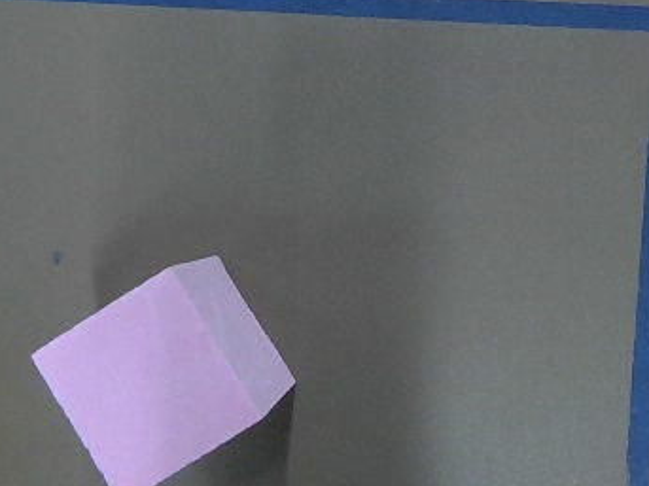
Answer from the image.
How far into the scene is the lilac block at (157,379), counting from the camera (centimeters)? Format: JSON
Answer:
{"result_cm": 32}
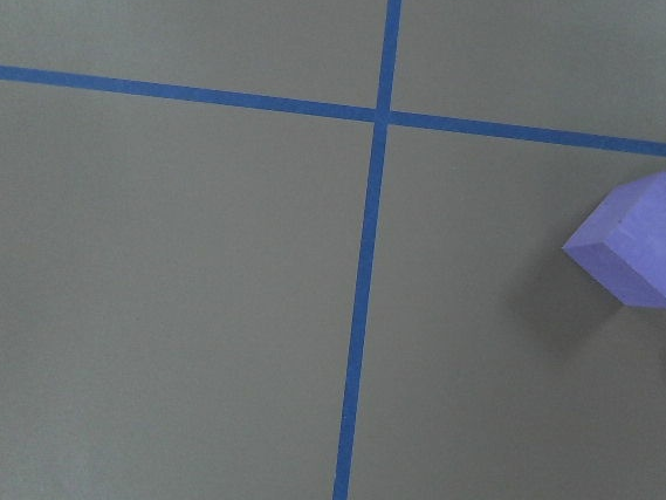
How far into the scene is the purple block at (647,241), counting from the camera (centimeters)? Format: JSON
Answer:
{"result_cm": 32}
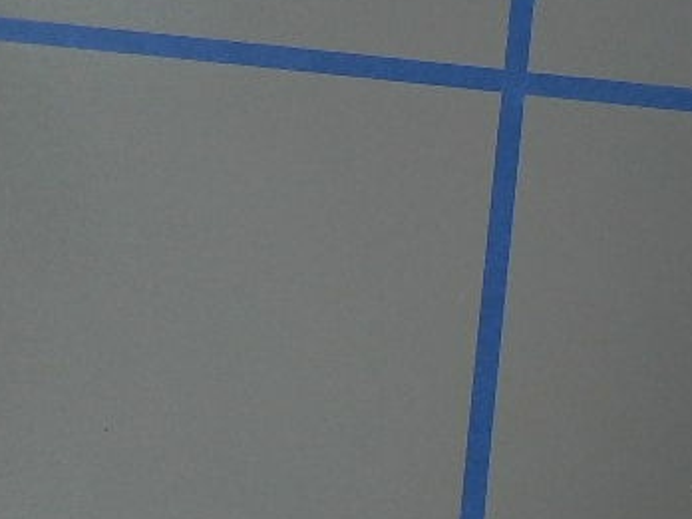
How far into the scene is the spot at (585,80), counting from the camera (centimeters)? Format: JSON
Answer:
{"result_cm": 38}
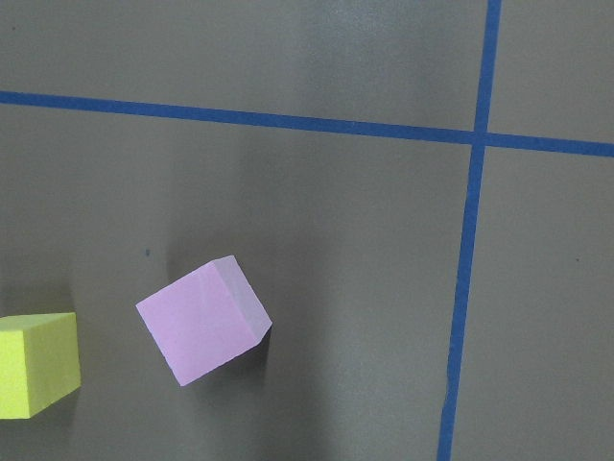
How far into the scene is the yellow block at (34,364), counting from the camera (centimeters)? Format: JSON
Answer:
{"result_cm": 31}
